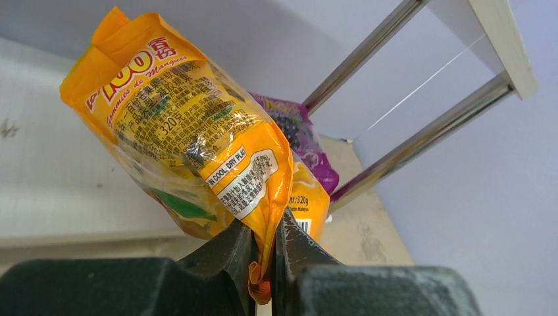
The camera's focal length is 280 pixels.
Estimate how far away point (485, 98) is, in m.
0.279
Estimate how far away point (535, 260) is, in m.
0.521
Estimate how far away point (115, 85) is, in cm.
12.3
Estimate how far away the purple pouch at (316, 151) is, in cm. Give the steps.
Actual size ≈ 14.7 cm
Endpoints: (277, 99), (338, 181)
Size in the image = √((338 − 277)² + (181 − 99)²) = 102 px
Depth = focal length × actual size / size in the image = 280 × 14.7 / 102 = 40.4 cm
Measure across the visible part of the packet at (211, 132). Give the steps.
Actual size ≈ 6.6 cm
Endpoints: (150, 195), (249, 95)
Size in the image = √((249 − 150)² + (195 − 95)²) = 141 px
